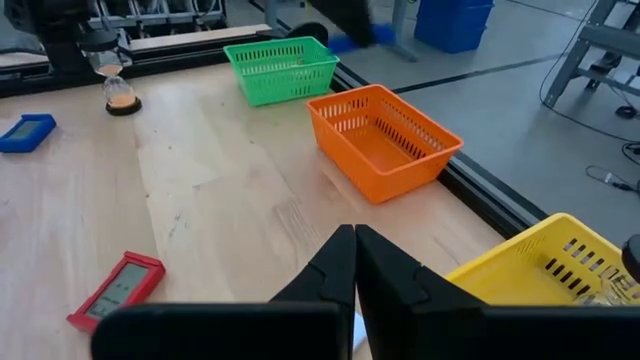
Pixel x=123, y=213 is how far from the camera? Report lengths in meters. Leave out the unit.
0.324

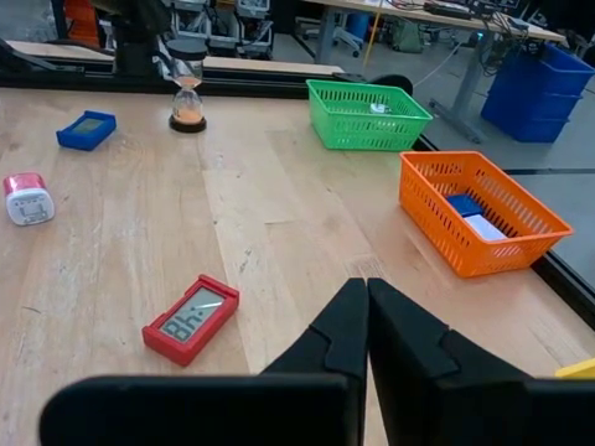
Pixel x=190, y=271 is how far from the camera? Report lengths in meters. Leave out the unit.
0.333

